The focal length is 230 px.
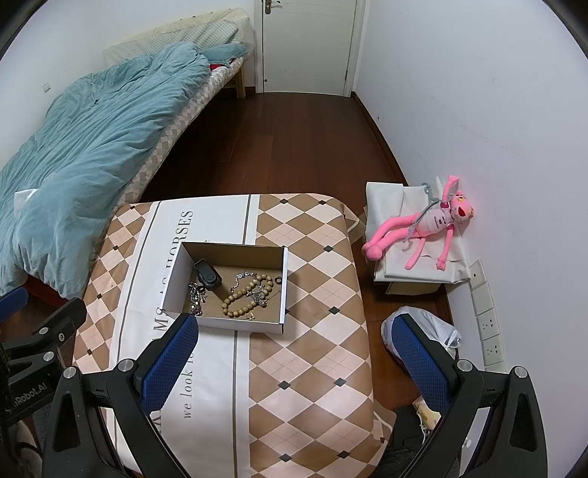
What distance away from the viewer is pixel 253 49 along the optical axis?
1531 millimetres

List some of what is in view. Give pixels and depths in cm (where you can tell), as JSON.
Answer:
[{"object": "small dark ring", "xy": [277, 280]}, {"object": "shallow white cardboard box", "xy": [239, 325], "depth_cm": 31.1}, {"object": "wooden bead bracelet", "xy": [244, 297]}, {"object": "plastic bag", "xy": [425, 328]}, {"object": "silver chain", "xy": [196, 297]}, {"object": "pink plush toy", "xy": [428, 226], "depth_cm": 72.7}]

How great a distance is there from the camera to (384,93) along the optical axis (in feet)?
4.226

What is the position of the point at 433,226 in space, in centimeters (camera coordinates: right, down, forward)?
(48.8, -4.9, 71.3)

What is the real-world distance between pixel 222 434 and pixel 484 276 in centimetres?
80.0

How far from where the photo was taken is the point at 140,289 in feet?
1.205

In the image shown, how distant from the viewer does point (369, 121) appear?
1614 millimetres

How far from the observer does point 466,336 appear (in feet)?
1.963

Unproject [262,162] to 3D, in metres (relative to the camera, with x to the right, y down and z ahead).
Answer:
(-0.178, -0.439, 1.287)

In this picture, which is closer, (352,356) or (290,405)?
(290,405)

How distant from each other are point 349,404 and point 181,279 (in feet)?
1.079

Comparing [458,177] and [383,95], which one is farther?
[383,95]

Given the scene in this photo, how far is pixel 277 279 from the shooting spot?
39.4 centimetres

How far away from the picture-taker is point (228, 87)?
73.01 inches

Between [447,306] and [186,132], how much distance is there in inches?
75.80

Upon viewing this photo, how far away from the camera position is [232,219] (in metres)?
0.469

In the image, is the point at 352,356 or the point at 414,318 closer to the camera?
the point at 352,356

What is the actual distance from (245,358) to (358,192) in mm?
1049
